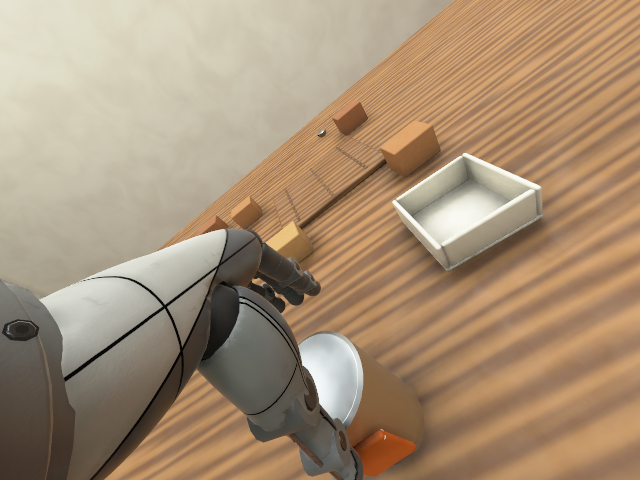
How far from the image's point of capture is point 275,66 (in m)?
2.548

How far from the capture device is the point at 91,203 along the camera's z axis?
8.981 ft

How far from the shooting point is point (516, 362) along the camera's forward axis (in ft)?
0.657

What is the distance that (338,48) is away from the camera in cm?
261.7

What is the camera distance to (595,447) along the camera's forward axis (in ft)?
0.509

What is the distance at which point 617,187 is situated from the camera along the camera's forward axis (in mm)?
237

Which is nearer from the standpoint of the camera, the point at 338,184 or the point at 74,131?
the point at 338,184

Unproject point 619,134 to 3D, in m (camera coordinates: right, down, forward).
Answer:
(0.322, -0.114, 0.267)

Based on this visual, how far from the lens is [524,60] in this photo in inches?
17.44

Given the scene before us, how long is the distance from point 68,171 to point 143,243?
101.2 centimetres

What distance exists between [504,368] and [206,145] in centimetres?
313.2

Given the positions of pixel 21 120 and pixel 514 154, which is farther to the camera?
pixel 21 120

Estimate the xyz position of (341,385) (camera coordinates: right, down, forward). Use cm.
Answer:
(1.3, 8.6, 14.6)

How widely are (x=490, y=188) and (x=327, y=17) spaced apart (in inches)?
119.61

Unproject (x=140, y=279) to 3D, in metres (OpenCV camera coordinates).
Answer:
(-0.046, 0.010, 0.063)

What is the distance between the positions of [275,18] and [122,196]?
2453mm

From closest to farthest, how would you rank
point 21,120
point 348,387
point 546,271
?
point 348,387, point 546,271, point 21,120

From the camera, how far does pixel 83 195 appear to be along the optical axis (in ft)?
8.782

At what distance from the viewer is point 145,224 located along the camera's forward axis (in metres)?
3.013

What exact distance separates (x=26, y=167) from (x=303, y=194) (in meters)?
3.431

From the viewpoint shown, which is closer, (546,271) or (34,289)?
(546,271)

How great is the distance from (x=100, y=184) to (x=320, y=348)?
3.502m

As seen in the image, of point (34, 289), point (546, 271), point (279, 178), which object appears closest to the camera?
point (546, 271)
